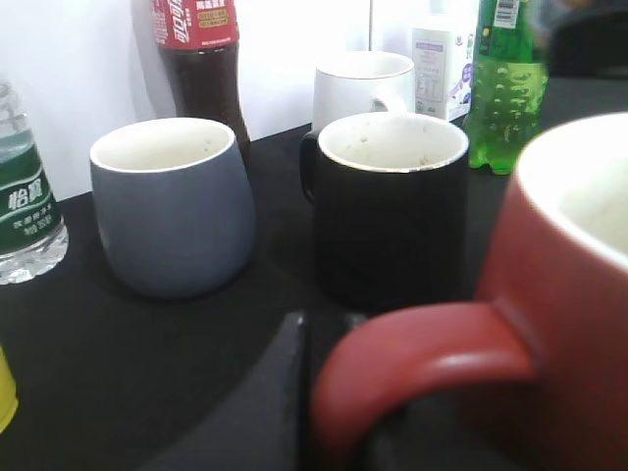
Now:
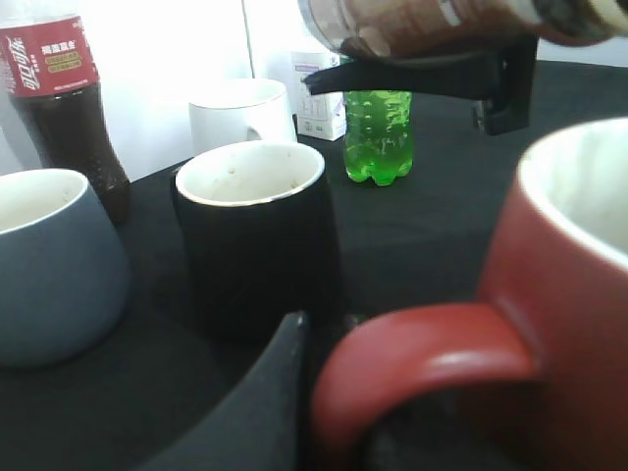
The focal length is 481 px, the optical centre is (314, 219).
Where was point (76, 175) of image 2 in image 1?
[222, 127]
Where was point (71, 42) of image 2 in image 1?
[221, 0]
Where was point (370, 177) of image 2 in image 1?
[487, 163]
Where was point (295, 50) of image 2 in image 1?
[418, 26]
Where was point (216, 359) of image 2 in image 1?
[334, 318]
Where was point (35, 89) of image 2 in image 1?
[185, 42]
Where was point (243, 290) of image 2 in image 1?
[371, 257]
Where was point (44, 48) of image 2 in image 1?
[198, 3]
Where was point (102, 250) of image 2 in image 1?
[239, 200]
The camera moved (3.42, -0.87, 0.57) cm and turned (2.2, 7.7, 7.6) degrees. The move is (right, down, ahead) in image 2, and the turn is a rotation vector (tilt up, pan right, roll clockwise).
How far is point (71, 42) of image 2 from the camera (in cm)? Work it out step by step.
Match in image 1: (221, 0)
Lens distortion: small
Corrected for the turn = (221, 0) rotated by (-2.2, -7.7, -7.6) degrees = (126, 32)
Parallax in x = 126 − 71 = 55 px
Pixels from centre = 126 − 314 = -188 px
Depth = (focal length × move right − pixels from centre × move ahead) ÷ parallax = (481 × 3.42 − (-188) × 0.57) ÷ 55 = (1645.02 − (-107.16)) ÷ 55 = 1752.18 ÷ 55 = 31.9 cm
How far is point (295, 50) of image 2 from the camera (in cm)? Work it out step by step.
Match in image 1: (418, 26)
Lens distortion: small
Corrected for the turn = (418, 26) rotated by (-2.2, -7.7, -7.6) degrees = (327, 43)
Parallax in x = 327 − 295 = 32 px
Pixels from centre = 327 − 314 = 13 px
Depth = (focal length × move right − pixels from centre × move ahead) ÷ parallax = (481 × 3.42 − 13 × 0.57) ÷ 32 = (1645.02 − 7.41) ÷ 32 = 1637.61 ÷ 32 = 51.2 cm
